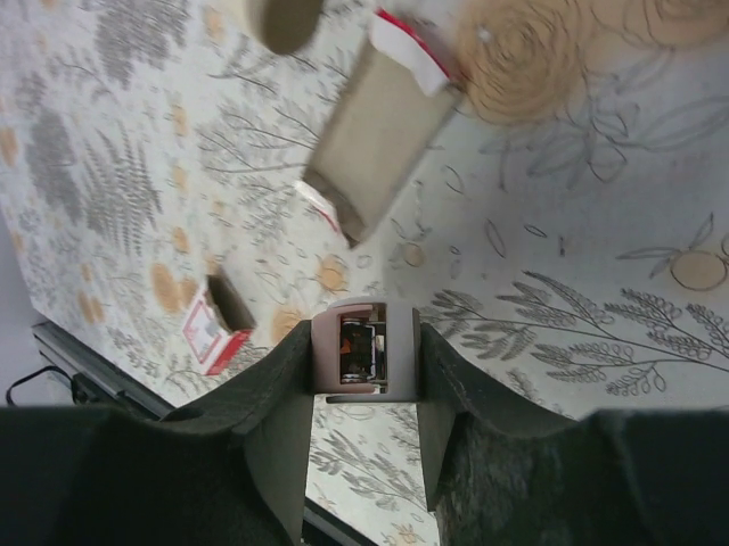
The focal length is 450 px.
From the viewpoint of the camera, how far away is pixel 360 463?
0.756ft

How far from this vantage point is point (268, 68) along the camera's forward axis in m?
0.193

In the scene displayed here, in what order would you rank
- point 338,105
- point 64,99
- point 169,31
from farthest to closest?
point 64,99
point 169,31
point 338,105

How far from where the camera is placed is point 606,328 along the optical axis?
131 millimetres

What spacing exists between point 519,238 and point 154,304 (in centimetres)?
30.1

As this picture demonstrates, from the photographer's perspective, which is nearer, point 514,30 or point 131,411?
point 514,30

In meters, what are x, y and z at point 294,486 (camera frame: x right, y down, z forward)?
(-0.016, 0.046, 0.098)

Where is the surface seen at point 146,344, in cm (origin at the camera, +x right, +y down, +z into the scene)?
(-19.2, 5.7, 38.4)

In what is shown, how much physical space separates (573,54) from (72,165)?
412 mm

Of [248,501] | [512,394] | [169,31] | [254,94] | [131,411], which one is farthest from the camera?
[131,411]

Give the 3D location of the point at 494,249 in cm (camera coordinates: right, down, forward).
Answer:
(4.2, -0.9, 14.8)

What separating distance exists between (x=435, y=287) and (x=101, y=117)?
28.9 cm

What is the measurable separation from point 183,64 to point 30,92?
275 millimetres

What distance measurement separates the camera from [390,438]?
0.686 feet

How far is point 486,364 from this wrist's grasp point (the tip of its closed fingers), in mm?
48

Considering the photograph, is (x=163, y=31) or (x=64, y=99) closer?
(x=163, y=31)

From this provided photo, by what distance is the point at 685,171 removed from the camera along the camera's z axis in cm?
10.9

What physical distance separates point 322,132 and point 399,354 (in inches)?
4.19

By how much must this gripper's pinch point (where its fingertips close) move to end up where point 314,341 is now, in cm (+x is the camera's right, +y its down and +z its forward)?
(-1.4, -0.1, -2.7)

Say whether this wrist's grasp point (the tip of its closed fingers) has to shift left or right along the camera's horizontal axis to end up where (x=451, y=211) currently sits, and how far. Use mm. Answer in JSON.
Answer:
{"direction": "right", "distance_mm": 29}

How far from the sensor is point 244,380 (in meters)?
0.093

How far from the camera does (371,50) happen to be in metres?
0.156

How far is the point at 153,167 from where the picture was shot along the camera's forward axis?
0.287 m

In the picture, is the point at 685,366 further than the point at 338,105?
No

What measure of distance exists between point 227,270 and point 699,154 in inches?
8.95

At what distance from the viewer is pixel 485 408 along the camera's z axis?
0.077 m

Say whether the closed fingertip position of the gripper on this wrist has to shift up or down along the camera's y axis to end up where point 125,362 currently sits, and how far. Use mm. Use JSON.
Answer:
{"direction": "down", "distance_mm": 64}
